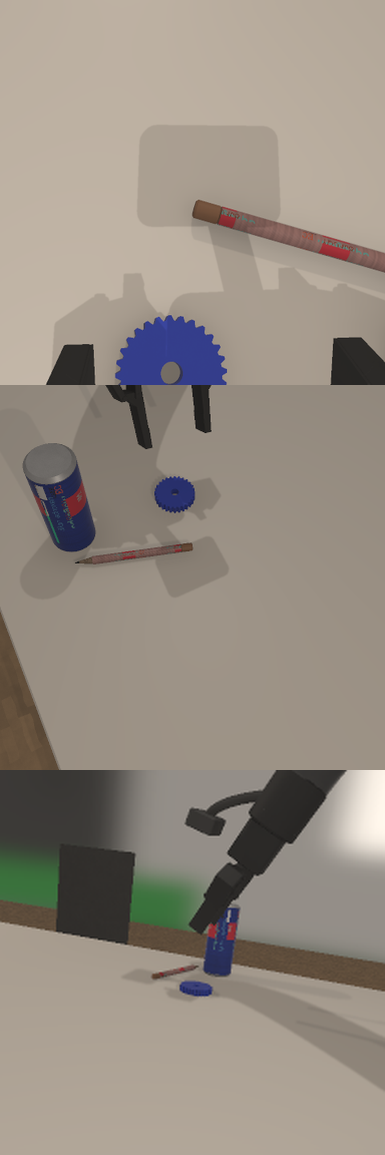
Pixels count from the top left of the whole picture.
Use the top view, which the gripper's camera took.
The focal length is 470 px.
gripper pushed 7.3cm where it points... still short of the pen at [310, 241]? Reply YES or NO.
YES.
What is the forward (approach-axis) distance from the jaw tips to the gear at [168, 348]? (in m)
0.09m.
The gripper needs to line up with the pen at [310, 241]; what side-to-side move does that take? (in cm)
Right by 6cm.
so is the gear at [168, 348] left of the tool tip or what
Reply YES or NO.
YES.
